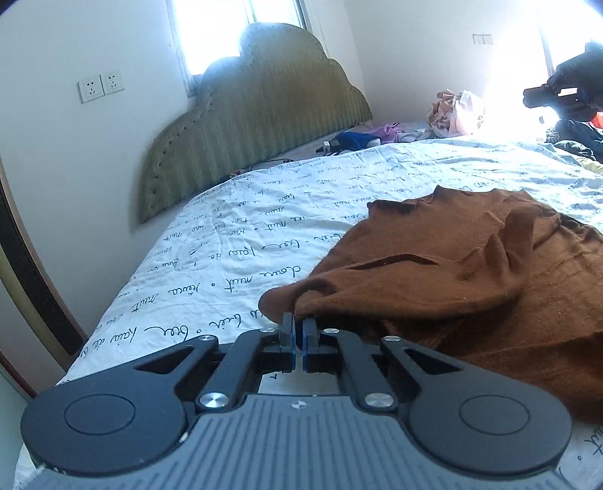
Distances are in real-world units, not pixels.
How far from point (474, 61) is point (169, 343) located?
2.581 m

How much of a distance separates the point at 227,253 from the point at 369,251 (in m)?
0.193

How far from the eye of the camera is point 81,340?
0.569m

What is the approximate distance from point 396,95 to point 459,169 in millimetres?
1935

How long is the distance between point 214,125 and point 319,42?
1.147 meters

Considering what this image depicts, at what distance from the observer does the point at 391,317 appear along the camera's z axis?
0.162 metres

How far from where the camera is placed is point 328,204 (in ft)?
1.670

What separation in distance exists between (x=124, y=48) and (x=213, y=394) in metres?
1.183

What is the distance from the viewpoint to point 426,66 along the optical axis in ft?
5.822

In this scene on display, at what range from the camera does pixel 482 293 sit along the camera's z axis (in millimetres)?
193

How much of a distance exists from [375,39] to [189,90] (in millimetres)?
1890

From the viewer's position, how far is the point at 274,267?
0.345m

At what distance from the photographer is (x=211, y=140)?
1.040m

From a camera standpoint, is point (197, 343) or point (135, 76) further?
point (135, 76)

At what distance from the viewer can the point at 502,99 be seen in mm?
1540

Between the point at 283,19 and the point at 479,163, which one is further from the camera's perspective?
the point at 283,19

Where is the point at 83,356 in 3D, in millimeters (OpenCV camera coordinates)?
(-247, 120, 239)

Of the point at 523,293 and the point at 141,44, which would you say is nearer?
the point at 523,293

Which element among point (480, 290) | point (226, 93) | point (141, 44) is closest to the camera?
point (480, 290)

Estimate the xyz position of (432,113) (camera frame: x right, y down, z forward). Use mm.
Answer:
(691, -708, 1185)

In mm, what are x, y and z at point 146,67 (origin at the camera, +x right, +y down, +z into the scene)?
(-574, -703, 781)

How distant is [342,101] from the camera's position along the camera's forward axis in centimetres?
181.6

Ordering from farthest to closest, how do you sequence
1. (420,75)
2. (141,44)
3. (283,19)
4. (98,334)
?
(420,75)
(283,19)
(141,44)
(98,334)
